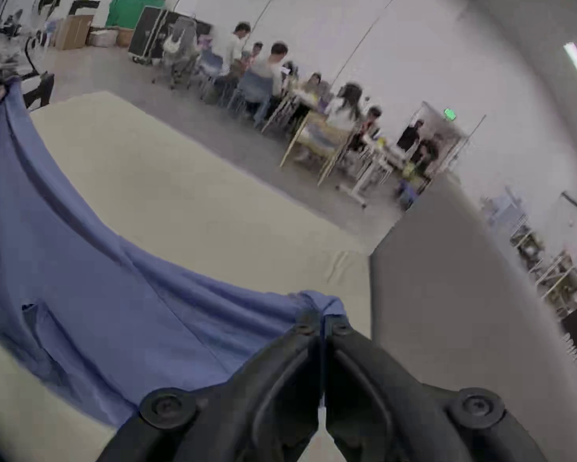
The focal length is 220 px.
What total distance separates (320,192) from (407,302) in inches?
80.55

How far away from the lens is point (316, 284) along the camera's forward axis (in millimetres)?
746

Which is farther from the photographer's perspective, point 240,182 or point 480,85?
point 480,85

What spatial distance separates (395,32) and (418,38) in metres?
0.568

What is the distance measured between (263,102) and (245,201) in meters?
2.282

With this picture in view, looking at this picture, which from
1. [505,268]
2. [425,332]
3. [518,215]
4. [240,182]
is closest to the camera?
[505,268]

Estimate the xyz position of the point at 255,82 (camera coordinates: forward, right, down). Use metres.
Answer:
(2.362, -0.470, -1.808)

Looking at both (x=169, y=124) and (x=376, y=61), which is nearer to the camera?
(x=169, y=124)

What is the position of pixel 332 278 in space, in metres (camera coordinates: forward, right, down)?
(0.798, 0.157, 0.176)

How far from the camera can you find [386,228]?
108.56 inches

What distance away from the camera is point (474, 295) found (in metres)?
0.370

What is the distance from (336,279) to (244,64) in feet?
10.882

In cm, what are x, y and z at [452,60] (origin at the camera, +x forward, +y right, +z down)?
(319.8, 367.1, -403.0)

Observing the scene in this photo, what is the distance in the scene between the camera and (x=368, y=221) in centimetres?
260.9

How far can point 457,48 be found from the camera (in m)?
2.965

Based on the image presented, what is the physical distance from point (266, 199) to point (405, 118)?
5.105 metres

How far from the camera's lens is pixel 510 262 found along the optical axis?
30.9 centimetres

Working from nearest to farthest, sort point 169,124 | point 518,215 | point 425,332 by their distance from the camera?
point 425,332 < point 169,124 < point 518,215

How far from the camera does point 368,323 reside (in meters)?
0.711

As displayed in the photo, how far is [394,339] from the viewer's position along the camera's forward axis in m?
0.563

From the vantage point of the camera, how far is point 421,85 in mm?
3811

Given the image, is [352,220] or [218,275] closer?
[218,275]

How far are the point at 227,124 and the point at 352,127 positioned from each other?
1.615 m
